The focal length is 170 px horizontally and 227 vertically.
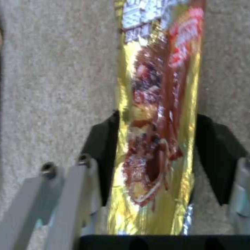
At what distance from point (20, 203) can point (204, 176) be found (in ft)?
0.39

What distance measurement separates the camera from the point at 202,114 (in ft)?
0.42

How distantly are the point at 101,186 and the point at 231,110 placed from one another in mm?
103

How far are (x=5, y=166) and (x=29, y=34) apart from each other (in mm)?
111

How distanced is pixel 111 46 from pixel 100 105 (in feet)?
0.13

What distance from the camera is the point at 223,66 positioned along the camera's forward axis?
0.398 feet

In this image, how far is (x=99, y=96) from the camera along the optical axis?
0.517ft

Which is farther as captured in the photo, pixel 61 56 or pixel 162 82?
pixel 61 56

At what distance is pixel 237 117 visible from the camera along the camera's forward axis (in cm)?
11.9

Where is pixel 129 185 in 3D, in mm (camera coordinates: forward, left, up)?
(119, -3, -32)

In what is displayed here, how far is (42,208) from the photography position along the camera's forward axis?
0.07 metres

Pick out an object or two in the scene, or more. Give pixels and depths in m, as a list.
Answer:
- yellow-brown snack wrapper [157,115]: 0.112 m

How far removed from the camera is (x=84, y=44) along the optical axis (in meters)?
0.16

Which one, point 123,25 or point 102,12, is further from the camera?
point 102,12

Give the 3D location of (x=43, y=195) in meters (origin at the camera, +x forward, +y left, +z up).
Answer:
(0.075, 0.034, -0.023)

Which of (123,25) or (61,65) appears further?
(61,65)

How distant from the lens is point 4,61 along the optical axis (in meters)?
0.20

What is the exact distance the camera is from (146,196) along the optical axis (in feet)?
0.37
